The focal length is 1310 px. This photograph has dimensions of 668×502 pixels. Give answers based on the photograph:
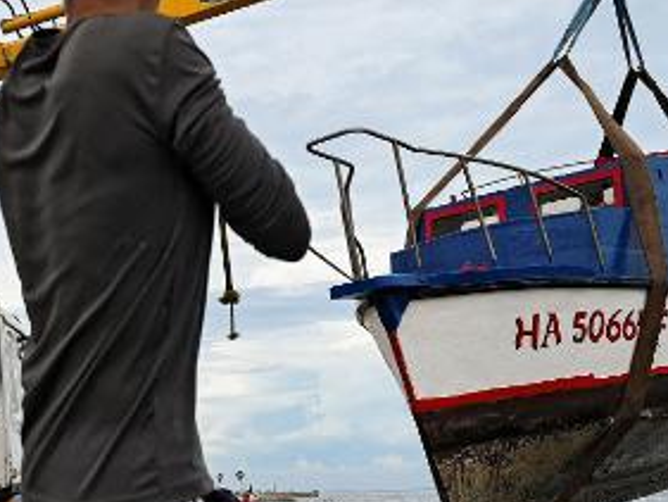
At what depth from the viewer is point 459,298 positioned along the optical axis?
419 inches

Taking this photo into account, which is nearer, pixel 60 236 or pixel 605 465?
pixel 60 236

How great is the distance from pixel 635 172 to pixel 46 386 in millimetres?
9698

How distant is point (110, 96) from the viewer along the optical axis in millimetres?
1966

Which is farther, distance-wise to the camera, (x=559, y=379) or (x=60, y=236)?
(x=559, y=379)

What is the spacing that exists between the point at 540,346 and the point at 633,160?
1.75 metres

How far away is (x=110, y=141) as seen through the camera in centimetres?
197

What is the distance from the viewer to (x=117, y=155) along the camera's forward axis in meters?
1.97

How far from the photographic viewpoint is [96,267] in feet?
6.49

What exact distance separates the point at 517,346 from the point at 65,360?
29.5 feet

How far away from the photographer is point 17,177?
211 centimetres

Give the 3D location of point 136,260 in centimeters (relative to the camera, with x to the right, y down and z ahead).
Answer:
(-30, 1, 198)

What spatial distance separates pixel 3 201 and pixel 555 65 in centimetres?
887

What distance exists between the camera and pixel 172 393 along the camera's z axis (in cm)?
198

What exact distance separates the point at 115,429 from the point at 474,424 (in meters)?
9.02

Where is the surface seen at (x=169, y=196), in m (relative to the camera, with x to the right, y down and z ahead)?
(-0.25, -0.08, 2.01)

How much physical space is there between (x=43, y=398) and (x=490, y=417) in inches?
354

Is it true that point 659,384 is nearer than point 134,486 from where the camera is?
No

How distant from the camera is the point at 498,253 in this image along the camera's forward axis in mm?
12367

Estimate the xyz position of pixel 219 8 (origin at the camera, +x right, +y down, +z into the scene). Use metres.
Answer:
(-1.11, -2.35, 12.81)

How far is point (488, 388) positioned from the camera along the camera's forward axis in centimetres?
1071
